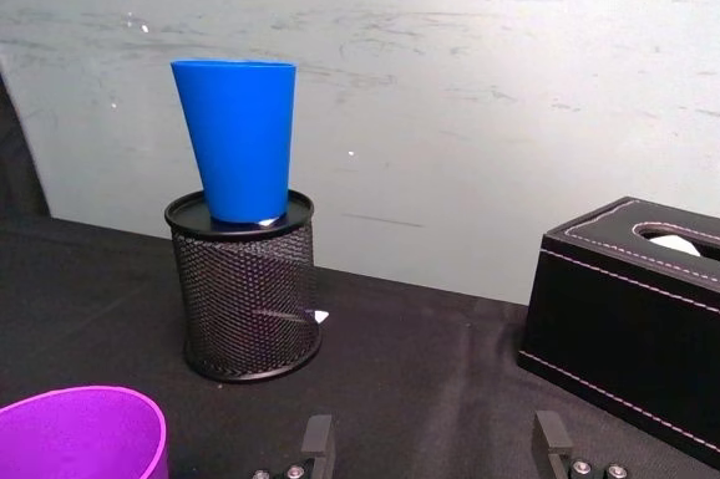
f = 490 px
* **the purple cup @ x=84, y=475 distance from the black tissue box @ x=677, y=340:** 10.7 inches
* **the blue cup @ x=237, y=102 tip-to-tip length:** 3.3 inches
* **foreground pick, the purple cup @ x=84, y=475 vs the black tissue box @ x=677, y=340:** the purple cup
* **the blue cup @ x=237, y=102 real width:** 2.0 inches
